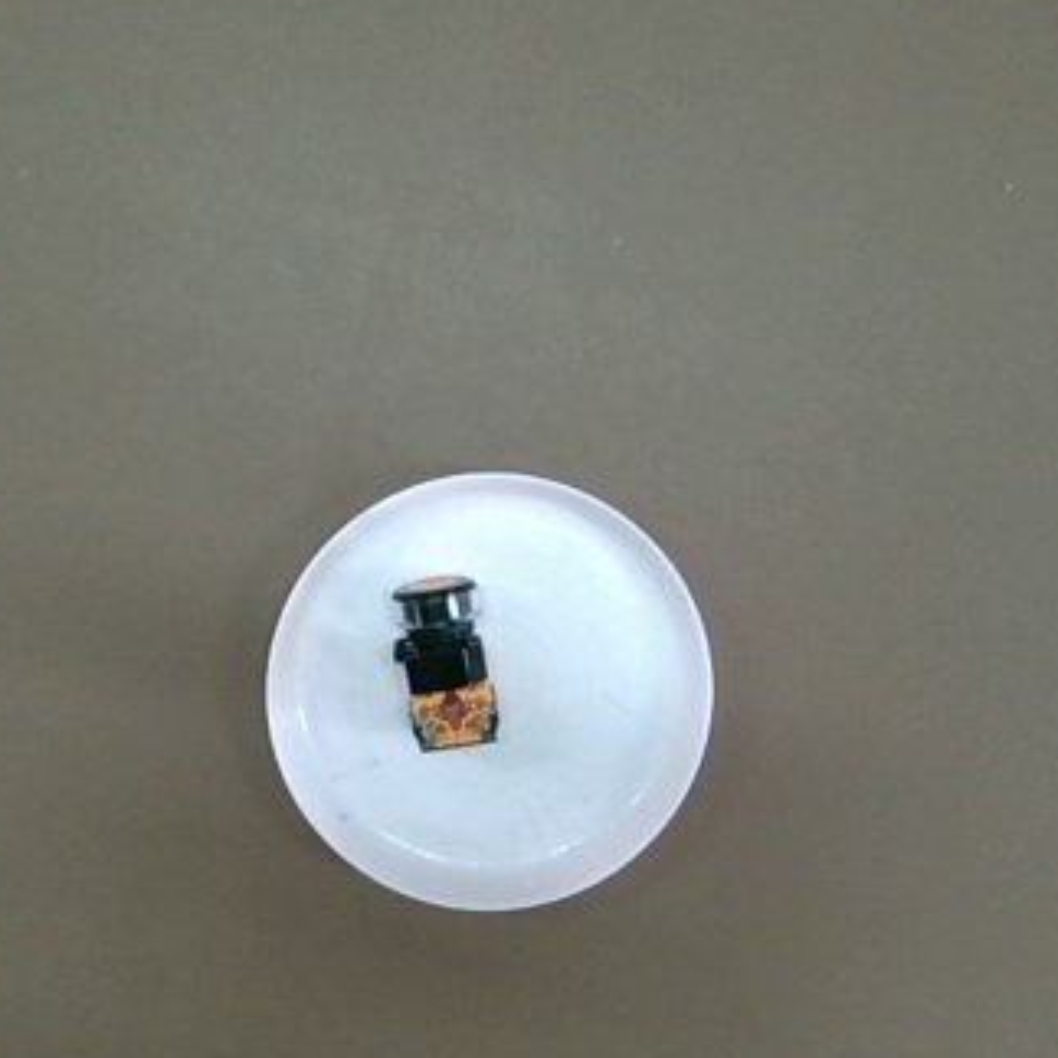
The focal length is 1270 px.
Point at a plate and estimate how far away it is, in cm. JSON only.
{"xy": [597, 650], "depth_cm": 53.4}
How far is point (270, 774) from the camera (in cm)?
54.8
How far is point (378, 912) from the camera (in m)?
0.557
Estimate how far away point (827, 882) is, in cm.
55.5
